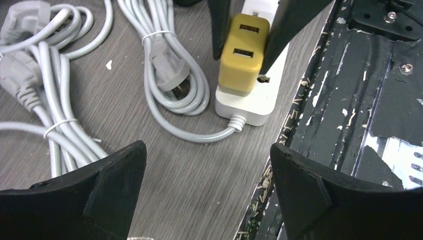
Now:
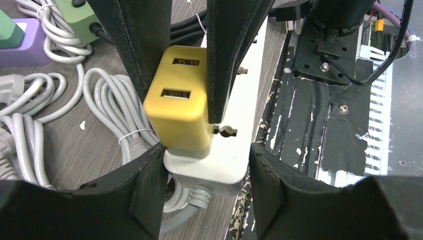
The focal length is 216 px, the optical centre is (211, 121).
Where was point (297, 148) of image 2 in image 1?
[343, 109]
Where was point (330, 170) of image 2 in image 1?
[381, 136]
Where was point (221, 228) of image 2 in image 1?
[250, 183]
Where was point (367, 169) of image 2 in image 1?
out of view
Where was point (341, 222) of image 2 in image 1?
on the gripper
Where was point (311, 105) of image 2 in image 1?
[365, 63]
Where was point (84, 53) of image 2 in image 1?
out of view
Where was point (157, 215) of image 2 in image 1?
on the gripper
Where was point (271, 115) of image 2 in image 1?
[315, 70]
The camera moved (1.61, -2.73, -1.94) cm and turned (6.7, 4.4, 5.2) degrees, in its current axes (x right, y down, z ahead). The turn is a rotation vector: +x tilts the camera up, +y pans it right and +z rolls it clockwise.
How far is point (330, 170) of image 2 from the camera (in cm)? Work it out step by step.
In image 1: (381, 136)
Lens distortion: small
Without the rotation = (381, 136) rotated by (-6.7, -4.4, -5.2) degrees = (359, 146)
Shift in x = 359 - 330 = 29 px
Pixels from centre = 359 - 211 = 148 px
Depth = (focal length * move right - pixels from centre * move ahead) / shift = (216 * 1.61 - 148 * (-1.94)) / 29 = (347.76 - (-287.12)) / 29 = 634.88 / 29 = 21.9 cm
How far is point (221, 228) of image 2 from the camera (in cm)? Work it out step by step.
In image 1: (250, 183)
Lens distortion: small
Without the rotation = (250, 183) rotated by (-6.7, -4.4, -5.2) degrees = (241, 207)
Shift in y = 207 - 228 = -21 px
Pixels from centre = 207 - 121 = 86 px
Depth = (focal length * move down - pixels from centre * move ahead) / shift = (216 * (-2.73) - 86 * (-1.94)) / (-21) = (-589.68 - (-166.84)) / (-21) = -422.84 / (-21) = 20.1 cm
